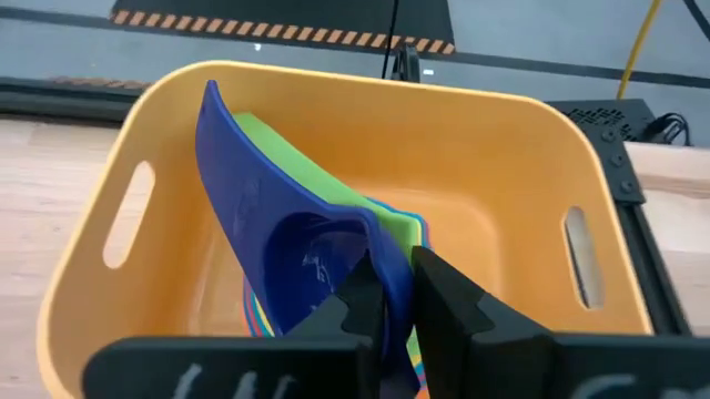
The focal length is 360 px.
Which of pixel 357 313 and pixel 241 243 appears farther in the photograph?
pixel 241 243

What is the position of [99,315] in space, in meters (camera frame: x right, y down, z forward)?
(-0.091, 0.040, 0.126)

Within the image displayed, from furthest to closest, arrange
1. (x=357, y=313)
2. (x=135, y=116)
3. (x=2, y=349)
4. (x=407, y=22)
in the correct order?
(x=407, y=22) → (x=2, y=349) → (x=135, y=116) → (x=357, y=313)

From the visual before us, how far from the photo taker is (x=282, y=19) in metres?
1.532

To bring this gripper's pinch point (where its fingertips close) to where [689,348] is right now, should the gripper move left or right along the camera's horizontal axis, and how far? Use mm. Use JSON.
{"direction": "right", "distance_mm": 22}

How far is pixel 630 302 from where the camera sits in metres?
0.131

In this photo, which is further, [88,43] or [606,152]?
[88,43]

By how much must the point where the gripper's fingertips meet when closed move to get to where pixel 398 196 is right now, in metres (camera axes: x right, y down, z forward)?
(0.015, -0.022, 0.114)

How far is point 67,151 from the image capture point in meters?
0.225

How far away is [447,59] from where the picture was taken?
1528 mm

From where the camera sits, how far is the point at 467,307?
0.068 m

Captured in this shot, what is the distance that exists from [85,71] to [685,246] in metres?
1.702

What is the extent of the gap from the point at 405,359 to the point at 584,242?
0.122 meters

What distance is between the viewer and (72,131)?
0.233 metres

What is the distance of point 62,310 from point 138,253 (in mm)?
39

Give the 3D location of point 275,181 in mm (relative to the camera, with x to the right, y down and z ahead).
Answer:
(-24, -6, 107)

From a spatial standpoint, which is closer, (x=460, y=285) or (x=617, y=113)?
(x=460, y=285)

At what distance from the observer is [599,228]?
14.9 cm

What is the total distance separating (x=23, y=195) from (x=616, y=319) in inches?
12.08

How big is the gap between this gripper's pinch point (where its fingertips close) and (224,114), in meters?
0.076

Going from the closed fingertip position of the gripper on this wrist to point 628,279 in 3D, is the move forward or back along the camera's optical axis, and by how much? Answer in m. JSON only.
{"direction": "forward", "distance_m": 0.024}

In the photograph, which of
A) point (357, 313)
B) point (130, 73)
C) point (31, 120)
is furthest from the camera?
point (130, 73)

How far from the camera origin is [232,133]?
0.391 ft

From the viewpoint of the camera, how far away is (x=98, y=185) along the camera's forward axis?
0.425ft

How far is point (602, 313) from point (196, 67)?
0.651 feet

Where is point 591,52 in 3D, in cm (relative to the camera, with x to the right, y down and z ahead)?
(108.8, -69.4, 164.7)

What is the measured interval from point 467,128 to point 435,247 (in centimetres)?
7.1
